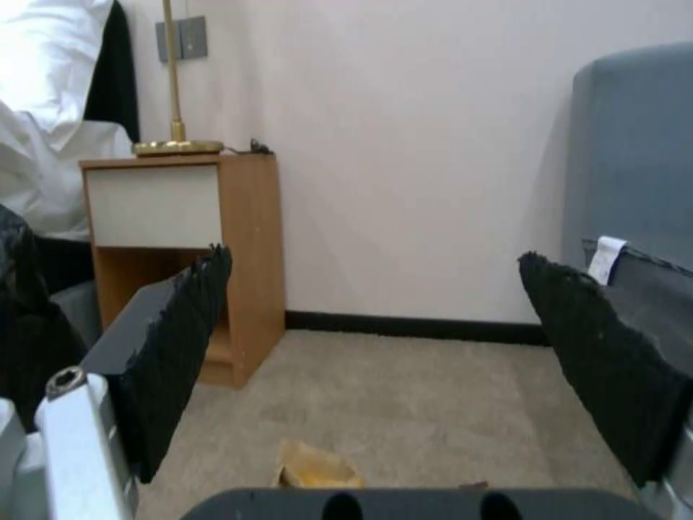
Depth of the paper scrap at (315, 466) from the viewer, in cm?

Roughly 60.6 cm.

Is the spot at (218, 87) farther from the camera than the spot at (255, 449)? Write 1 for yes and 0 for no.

1

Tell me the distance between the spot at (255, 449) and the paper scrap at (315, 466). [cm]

Roughly 16.6 cm.

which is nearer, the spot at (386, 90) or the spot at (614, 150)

The spot at (614, 150).

